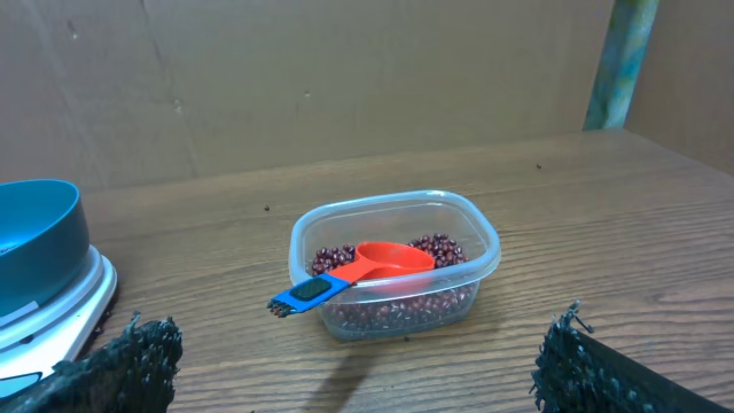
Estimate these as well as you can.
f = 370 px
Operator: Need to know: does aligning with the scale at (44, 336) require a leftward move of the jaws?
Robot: yes
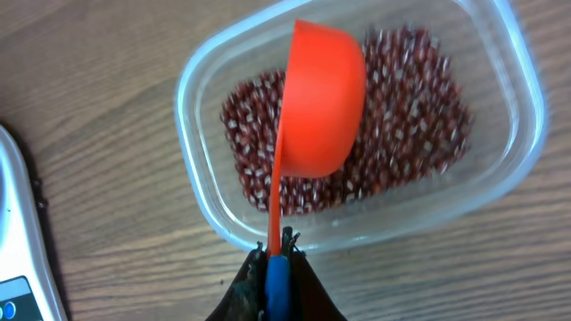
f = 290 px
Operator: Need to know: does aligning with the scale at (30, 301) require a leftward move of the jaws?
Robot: yes
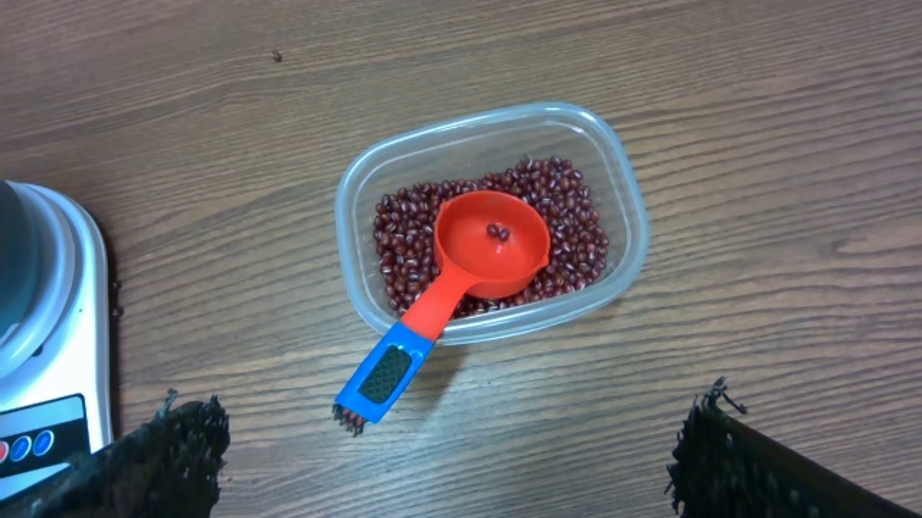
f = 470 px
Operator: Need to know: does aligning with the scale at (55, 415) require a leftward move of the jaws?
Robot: yes
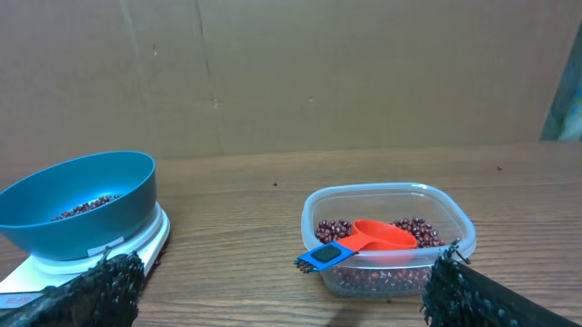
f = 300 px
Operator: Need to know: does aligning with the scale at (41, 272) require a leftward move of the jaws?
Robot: yes
